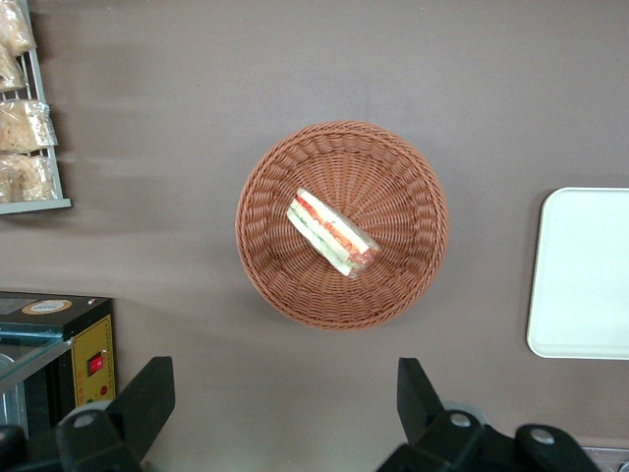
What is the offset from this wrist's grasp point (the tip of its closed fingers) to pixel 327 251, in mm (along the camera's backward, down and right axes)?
(-316, -40, 25)

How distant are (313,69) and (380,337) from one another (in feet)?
1.37

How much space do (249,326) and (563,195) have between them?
51.8cm

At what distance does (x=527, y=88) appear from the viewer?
53.3 centimetres

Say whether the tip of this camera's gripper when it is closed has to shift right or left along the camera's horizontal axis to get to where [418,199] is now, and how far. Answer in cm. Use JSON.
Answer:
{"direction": "right", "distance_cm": 15.5}

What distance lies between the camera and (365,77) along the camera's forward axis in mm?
540

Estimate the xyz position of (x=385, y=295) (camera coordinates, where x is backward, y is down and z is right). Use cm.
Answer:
(-56.3, 8.0, 10.1)

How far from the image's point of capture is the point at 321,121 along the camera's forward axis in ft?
1.81

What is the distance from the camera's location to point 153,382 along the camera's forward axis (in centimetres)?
13.0

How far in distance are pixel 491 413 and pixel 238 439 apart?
0.43 meters

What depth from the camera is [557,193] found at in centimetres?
55.2

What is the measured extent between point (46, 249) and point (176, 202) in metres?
0.23

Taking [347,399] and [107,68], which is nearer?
[107,68]

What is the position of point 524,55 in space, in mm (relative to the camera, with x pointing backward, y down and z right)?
(-526, -258, 288)

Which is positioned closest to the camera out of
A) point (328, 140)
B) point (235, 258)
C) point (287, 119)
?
point (328, 140)

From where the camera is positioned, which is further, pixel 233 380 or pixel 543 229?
pixel 233 380

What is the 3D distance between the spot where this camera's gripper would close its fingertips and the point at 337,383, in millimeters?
500

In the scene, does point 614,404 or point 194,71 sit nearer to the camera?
point 194,71

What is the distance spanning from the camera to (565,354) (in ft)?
1.96

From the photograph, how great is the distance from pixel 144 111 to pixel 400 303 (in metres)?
0.47

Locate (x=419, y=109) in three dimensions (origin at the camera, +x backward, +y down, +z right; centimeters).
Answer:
(-54.4, -18.8, 14.6)

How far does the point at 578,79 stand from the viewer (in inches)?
20.79

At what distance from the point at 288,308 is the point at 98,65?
1.474 ft

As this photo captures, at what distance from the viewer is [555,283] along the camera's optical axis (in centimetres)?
58.0

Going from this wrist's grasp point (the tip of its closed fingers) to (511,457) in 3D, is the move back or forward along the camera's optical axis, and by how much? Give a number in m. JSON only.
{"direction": "back", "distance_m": 0.067}

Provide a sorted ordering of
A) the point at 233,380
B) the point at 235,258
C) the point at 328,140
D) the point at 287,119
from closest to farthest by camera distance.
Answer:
the point at 328,140 → the point at 287,119 → the point at 235,258 → the point at 233,380

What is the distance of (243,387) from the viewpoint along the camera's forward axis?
63.7cm
